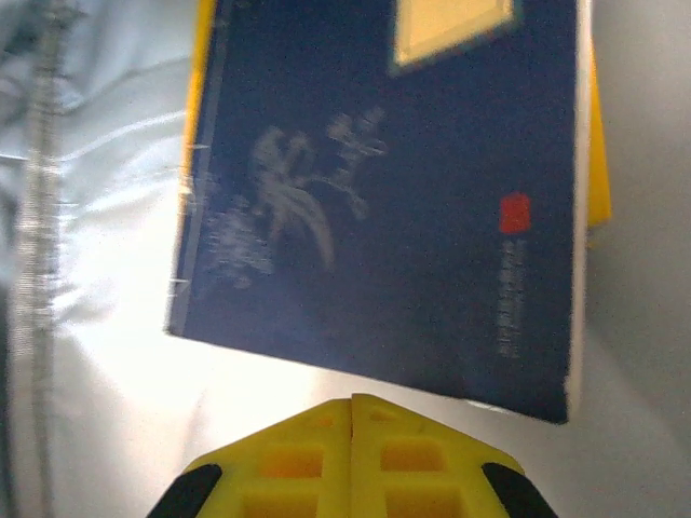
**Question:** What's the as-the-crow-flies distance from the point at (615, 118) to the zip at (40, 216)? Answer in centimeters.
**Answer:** Around 24.3 centimeters.

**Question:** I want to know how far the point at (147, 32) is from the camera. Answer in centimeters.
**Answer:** I'd estimate 20.9 centimeters.

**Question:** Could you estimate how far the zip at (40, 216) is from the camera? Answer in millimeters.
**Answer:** It's roughly 205 millimeters from the lens.

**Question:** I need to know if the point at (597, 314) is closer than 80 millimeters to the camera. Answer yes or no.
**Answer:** no

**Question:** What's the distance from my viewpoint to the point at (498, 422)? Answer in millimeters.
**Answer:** I'd say 121 millimeters.

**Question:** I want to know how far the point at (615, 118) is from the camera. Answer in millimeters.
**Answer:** Somewhere near 118 millimeters.

